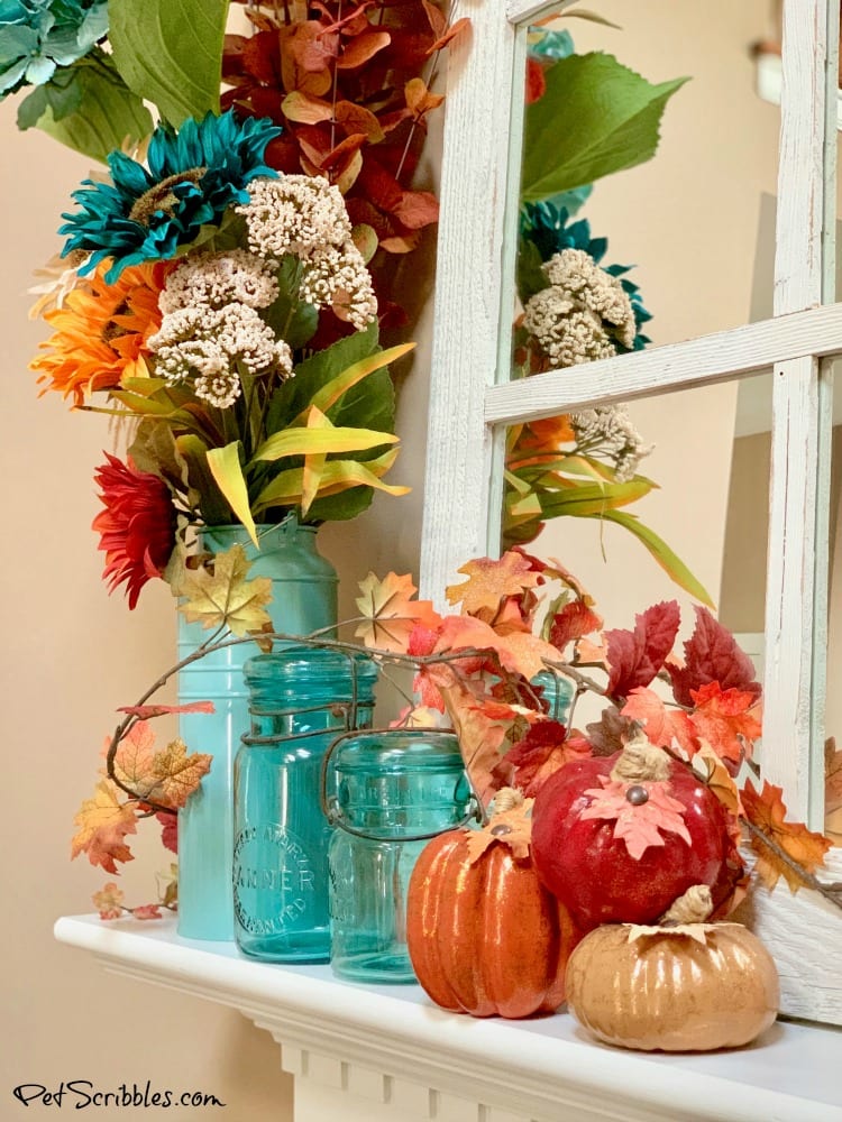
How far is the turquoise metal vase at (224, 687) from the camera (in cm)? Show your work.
Endpoints: (307, 526), (184, 938)
Real span ≈ 30.1 cm
Span in the image = √((307 − 184)² + (938 − 526)²) = 430 px
Focal length ≈ 1250 px
Depth = focal length × real span / span in the image = 1250 × 30.1 / 430 = 87.5 cm
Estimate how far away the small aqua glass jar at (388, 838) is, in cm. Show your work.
Endpoints: (397, 730), (397, 984)
Real span ≈ 14.7 cm
Span in the image = 984 − 730 = 254 px
Depth = focal length × real span / span in the image = 1250 × 14.7 / 254 = 72.3 cm
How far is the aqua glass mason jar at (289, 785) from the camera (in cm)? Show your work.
Endpoints: (313, 647), (279, 964)
Real span ≈ 20.3 cm
Span in the image = √((313 − 279)² + (964 − 647)²) = 319 px
Depth = focal length × real span / span in the image = 1250 × 20.3 / 319 = 79.5 cm
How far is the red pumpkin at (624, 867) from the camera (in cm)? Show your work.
Endpoints: (531, 855), (741, 857)
Real span ≈ 9.7 cm
Span in the image = √((741 − 531)² + (857 − 855)²) = 210 px
Depth = focal length × real span / span in the image = 1250 × 9.7 / 210 = 57.7 cm
